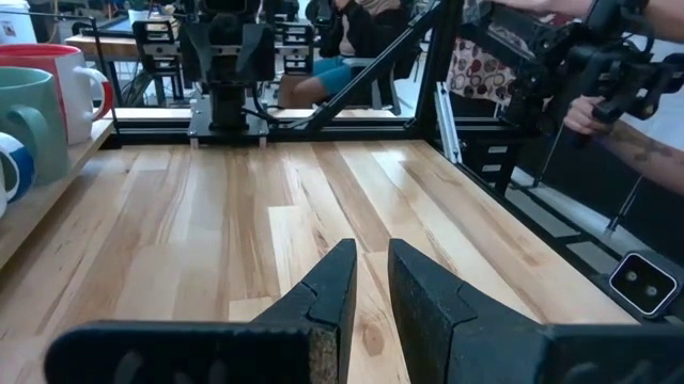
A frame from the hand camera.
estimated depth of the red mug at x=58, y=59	37 centimeters.
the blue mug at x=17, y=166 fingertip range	29 centimeters.
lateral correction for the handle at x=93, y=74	30 centimeters to the left.
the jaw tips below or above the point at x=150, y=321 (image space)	Above.
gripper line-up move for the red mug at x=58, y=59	32 centimeters to the left / 7 centimeters up.
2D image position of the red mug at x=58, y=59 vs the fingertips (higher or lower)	Higher.
